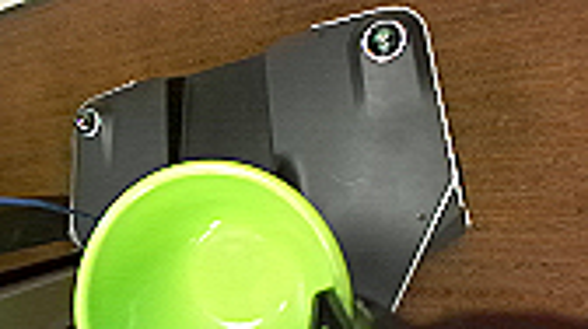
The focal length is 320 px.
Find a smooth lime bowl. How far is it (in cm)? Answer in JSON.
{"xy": [211, 253], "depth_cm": 17.0}
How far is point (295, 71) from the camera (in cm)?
46.3
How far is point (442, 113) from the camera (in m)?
0.388
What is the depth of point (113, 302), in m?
0.148
